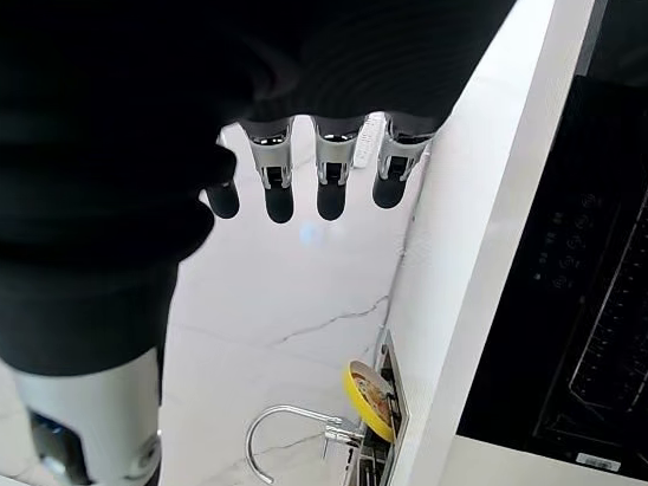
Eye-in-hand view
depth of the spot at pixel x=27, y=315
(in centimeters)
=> around 5.7 centimeters
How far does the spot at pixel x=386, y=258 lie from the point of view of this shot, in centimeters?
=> around 97.6 centimeters
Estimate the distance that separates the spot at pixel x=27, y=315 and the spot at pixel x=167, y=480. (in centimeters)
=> around 144.5 centimeters
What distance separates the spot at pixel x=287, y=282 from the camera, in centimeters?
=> around 101.4 centimeters
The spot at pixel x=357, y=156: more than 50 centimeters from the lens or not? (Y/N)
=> Y
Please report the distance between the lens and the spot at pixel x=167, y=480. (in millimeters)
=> around 1171 millimeters
